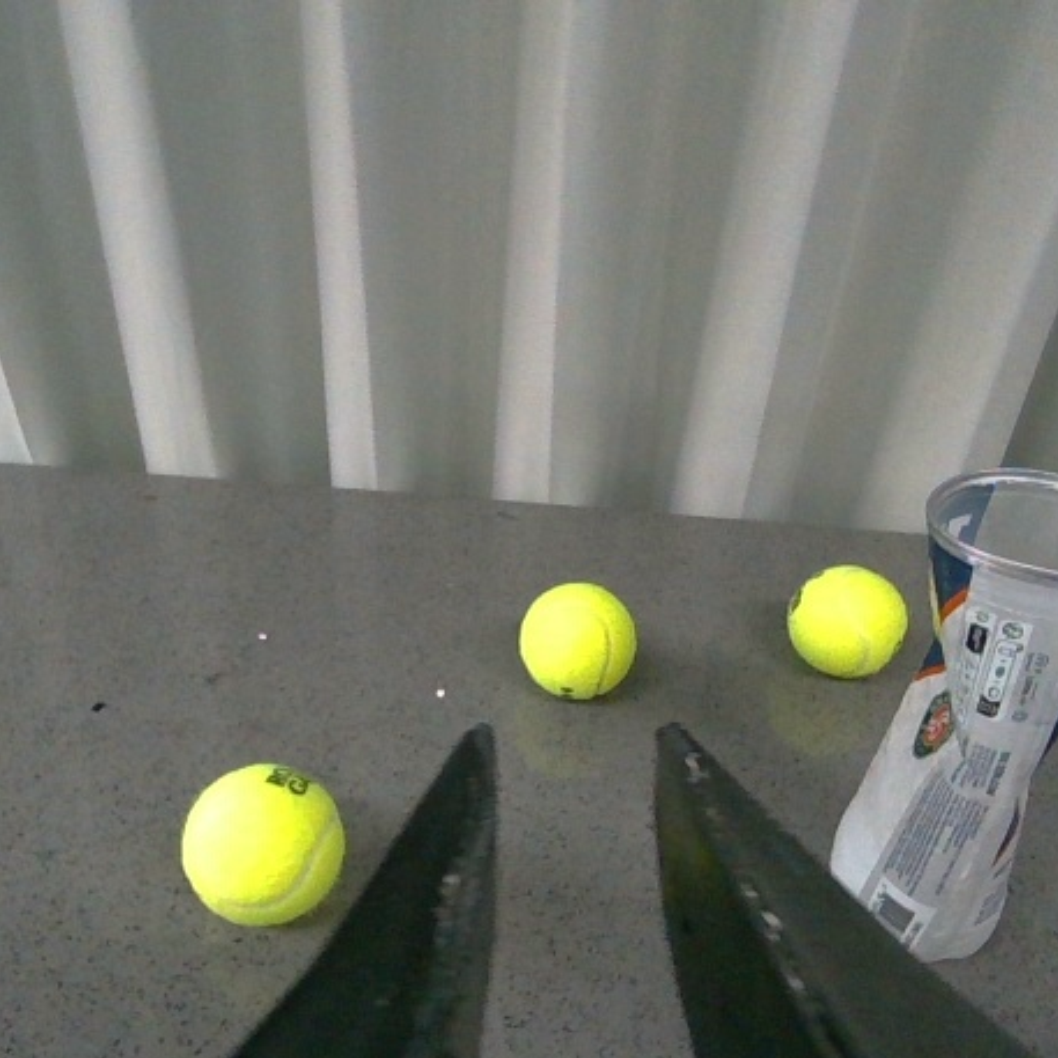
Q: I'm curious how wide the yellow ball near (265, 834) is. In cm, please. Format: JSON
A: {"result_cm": 6.4}
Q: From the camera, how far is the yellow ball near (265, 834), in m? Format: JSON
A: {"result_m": 0.365}
